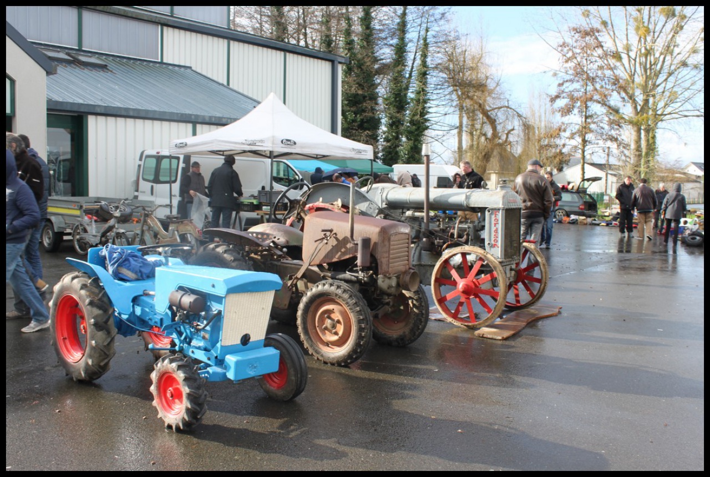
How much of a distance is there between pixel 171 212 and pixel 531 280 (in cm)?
851

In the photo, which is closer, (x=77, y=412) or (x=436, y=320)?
(x=77, y=412)

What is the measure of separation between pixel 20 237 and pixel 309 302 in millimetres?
3022

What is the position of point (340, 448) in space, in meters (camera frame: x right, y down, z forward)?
(-0.08, 1.25, 3.83)

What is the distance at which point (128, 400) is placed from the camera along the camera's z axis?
15.0ft

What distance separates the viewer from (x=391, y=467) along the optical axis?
3.60 meters

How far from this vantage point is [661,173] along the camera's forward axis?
115 ft

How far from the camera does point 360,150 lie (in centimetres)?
1323

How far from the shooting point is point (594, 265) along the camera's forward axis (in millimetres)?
12961

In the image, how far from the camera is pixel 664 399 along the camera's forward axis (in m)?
4.93

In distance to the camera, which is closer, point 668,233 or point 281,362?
point 281,362

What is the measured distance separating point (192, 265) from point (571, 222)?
929 inches

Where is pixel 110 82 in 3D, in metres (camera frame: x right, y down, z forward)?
(-6.57, -4.19, 17.30)

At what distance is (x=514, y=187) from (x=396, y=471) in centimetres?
781

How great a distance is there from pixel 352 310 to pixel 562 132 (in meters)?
33.1

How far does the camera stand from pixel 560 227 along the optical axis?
23.9m

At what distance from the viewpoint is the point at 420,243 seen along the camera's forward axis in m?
7.60

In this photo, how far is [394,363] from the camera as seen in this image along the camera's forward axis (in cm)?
572

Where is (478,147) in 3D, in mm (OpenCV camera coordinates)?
(7059, -5187, 36875)

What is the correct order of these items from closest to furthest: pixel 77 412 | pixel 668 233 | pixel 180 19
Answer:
pixel 77 412
pixel 668 233
pixel 180 19

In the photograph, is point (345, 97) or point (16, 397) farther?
point (345, 97)

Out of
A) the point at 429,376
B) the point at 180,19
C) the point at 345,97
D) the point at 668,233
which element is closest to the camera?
the point at 429,376

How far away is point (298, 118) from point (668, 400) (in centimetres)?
931
